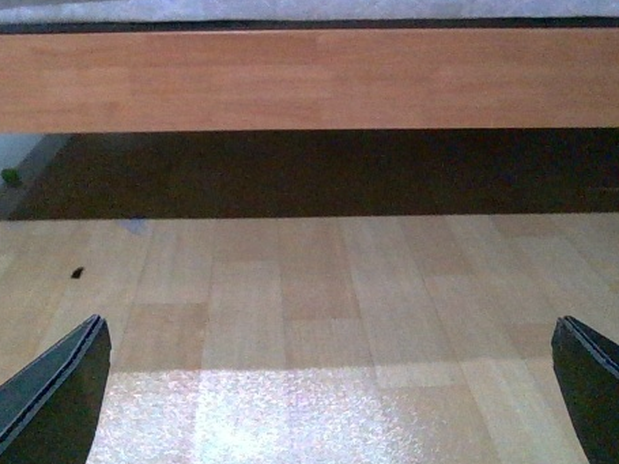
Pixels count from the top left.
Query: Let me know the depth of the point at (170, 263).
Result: 40.2 in
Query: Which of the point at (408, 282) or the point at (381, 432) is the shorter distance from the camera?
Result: the point at (381, 432)
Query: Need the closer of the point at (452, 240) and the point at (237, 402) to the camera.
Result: the point at (237, 402)
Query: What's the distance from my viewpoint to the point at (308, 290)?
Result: 38.3 in
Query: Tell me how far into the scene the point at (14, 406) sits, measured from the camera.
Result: 3.0 in
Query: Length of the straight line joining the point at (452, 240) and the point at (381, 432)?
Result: 19.4 in
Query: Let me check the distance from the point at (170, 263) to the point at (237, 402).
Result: 13.9 in
